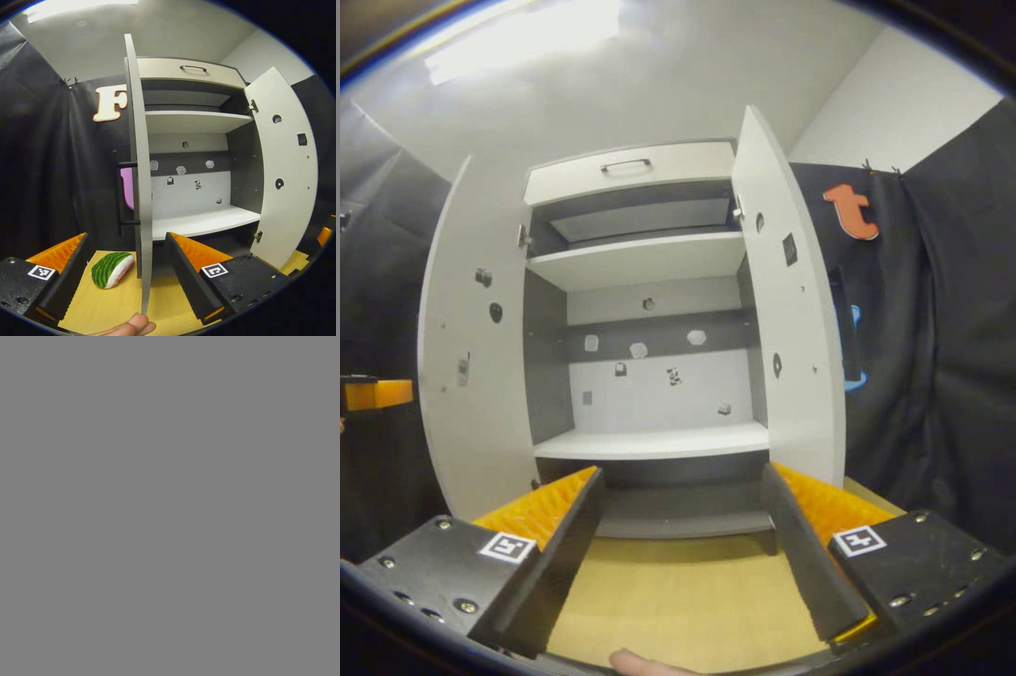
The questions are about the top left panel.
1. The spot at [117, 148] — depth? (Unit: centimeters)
82.1 cm
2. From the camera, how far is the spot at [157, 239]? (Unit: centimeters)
40.8 cm
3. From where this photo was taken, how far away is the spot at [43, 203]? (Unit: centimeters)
44.9 cm
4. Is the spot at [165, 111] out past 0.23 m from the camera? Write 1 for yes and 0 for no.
1
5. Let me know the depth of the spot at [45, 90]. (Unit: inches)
17.8 in
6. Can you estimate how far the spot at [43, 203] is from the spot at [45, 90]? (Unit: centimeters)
63.8 cm
